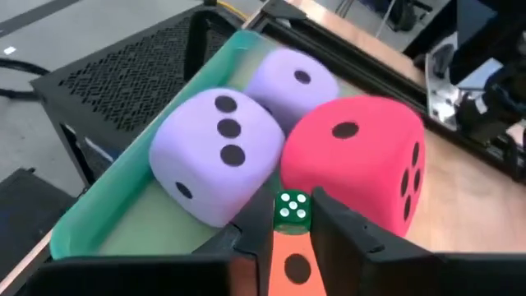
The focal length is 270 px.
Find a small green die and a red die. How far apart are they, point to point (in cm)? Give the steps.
Small green die: at (292, 200), depth ~ 9.7 cm
Red die: at (355, 149), depth ~ 14.7 cm
Difference in the image plane ~ 4.4 cm
Depth difference = 14.7 - 9.7 = 5.0 cm
Straight-line distance = sqrt(difference in the image plane**2 + depth difference**2) = sqrt(4.4**2 + 5.0**2) = 6.7 cm
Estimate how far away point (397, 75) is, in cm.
38.8
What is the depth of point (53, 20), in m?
1.192
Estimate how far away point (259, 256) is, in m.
0.060
